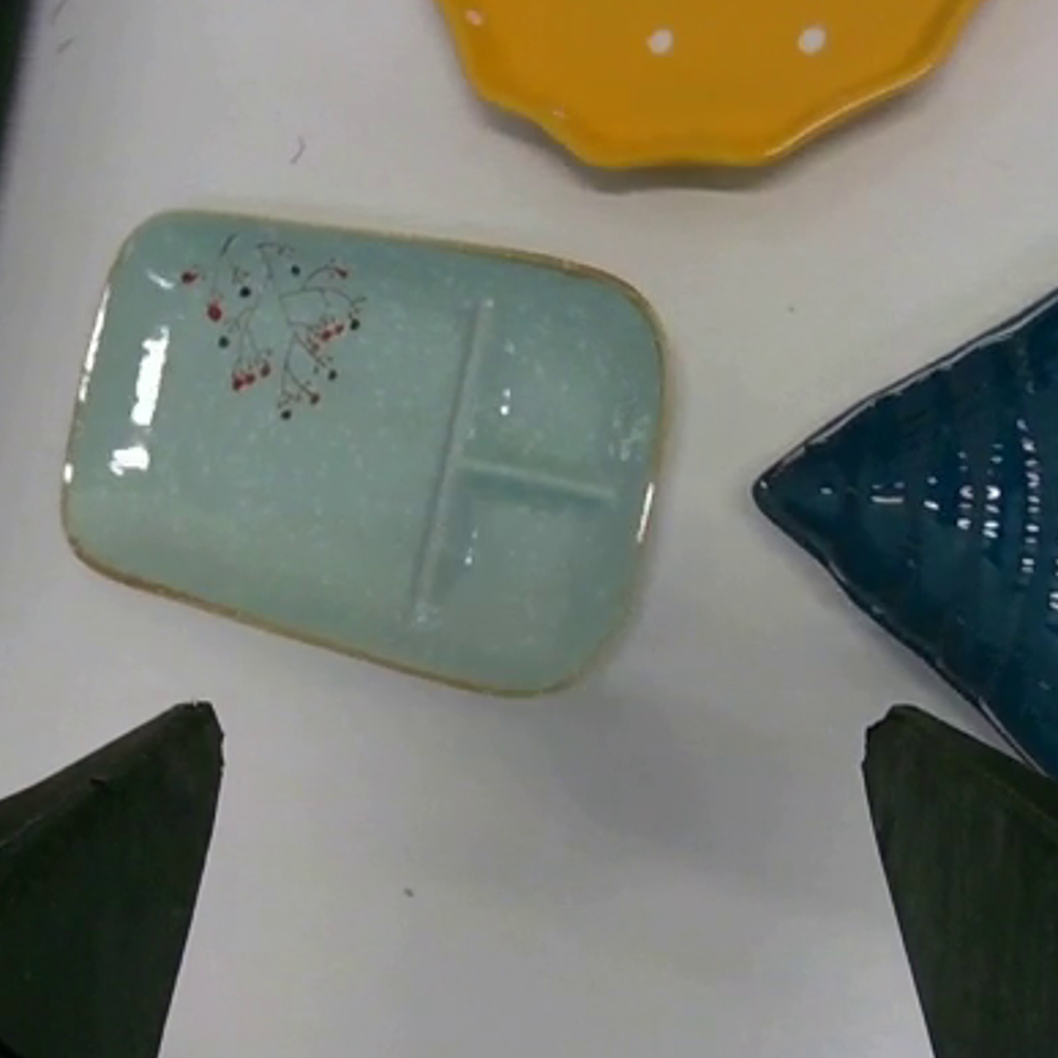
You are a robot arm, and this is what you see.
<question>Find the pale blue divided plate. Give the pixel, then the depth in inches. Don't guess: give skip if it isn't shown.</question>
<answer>(366, 451), 14.4 inches</answer>
